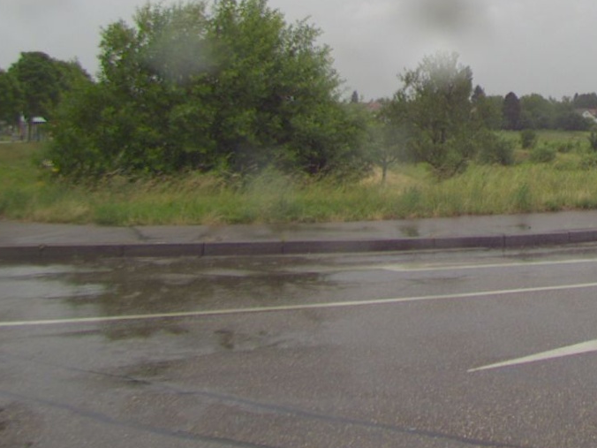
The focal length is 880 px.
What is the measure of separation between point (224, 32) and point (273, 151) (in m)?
4.45

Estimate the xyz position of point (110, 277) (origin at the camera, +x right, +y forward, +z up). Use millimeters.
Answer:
(-1901, 9909, -507)

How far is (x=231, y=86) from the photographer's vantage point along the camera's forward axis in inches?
895

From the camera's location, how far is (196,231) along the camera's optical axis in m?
12.6

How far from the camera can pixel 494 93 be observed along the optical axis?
157 ft

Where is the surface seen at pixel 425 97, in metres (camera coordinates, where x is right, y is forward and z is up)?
(6.73, 46.42, 6.44)

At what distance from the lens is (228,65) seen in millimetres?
21725

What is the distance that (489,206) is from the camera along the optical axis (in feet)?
46.3

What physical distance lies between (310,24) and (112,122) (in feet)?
18.9

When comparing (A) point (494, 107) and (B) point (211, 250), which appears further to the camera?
(A) point (494, 107)

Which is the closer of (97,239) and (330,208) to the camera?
(97,239)

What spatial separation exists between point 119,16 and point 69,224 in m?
13.1

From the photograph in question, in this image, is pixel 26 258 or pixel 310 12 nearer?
pixel 26 258

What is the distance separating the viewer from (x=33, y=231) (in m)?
13.2

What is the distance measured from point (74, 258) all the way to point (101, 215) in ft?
8.71

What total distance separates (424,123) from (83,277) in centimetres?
3937

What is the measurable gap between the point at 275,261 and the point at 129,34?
547 inches

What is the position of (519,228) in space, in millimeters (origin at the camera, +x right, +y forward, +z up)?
(3664, 14372, -106)

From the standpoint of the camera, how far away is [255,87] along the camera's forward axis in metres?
22.7

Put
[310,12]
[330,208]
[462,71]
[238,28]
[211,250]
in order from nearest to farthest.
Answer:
[211,250] < [330,208] < [238,28] < [310,12] < [462,71]

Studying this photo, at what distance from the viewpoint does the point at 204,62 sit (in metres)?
21.9

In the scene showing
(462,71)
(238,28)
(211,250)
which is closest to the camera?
(211,250)

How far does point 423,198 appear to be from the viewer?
15096mm
